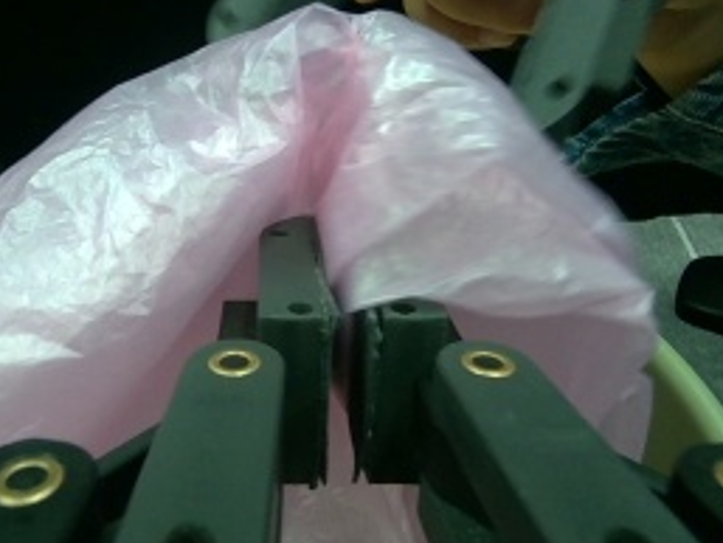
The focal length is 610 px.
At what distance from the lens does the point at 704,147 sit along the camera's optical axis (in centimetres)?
28.6

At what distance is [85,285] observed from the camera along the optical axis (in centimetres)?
9.0

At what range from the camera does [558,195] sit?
9.7 cm

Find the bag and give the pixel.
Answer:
[102, 232]

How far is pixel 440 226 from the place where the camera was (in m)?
0.09

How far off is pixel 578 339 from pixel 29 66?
1.35 meters

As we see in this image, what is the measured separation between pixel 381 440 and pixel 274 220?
4.4 cm

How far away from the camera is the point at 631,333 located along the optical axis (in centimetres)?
10.3

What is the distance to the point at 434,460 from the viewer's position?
81 millimetres

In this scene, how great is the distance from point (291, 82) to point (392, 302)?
4.1 centimetres

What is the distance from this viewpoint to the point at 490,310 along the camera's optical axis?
9.5cm

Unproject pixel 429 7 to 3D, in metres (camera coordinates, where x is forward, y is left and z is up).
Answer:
(0.192, -0.020, 0.082)

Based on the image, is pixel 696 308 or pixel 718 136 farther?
pixel 696 308

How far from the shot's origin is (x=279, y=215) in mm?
109

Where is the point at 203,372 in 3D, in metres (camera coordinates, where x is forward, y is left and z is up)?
(0.071, 0.019, -0.012)

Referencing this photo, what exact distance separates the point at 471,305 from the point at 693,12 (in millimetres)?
186

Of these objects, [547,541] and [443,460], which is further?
[443,460]

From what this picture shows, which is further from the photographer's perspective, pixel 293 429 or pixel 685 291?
pixel 685 291
